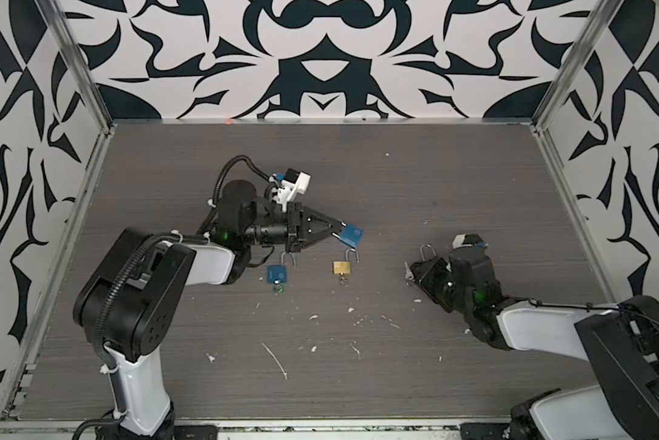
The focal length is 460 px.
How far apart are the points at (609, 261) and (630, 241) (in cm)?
9.4
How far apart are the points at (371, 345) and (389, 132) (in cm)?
60.2
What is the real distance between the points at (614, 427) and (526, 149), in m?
0.836
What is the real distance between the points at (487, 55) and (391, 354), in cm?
74.4
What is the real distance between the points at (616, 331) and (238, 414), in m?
0.599
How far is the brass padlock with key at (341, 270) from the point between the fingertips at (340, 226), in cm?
16.4
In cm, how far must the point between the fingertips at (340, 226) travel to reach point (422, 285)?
18.5
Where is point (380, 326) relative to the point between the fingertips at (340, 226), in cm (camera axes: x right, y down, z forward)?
8.1, 20.2, 5.5
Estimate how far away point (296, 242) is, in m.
0.819
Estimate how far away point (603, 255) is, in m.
1.050
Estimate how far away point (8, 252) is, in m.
0.889
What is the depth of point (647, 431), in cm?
44.8
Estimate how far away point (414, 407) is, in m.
0.806
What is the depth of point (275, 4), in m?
1.022
